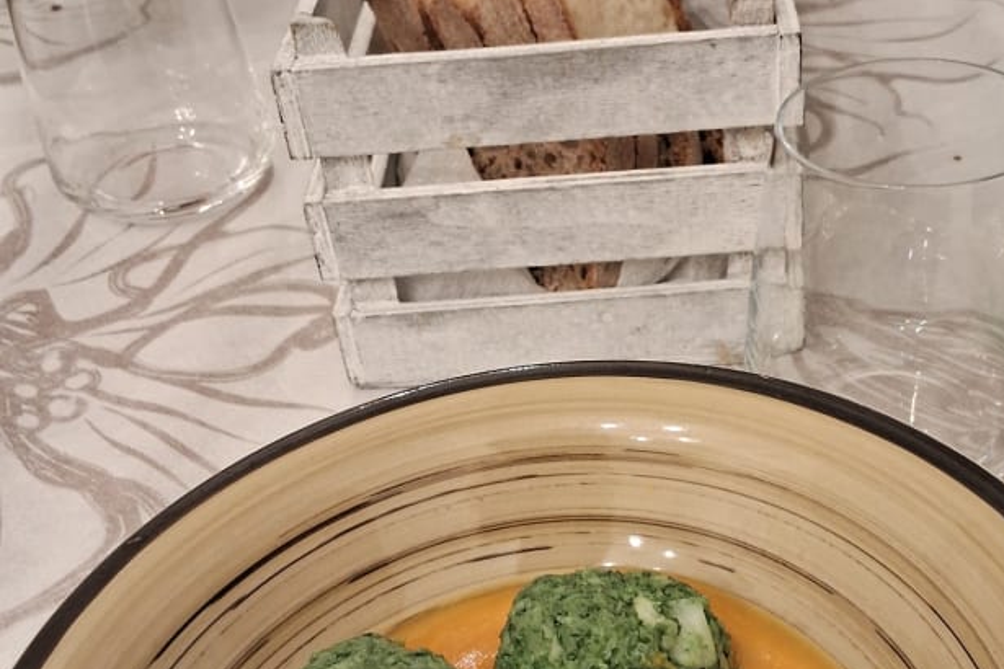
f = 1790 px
Distance between the wooden crate located at x=524, y=93 and the empty glass tumbler located at x=915, y=250 please
(Unit: cm) Answer: Approximately 11.3 centimetres.
distance camera the wooden crate located at x=524, y=93
(Unit: cm) Answer: Approximately 48.3 centimetres.
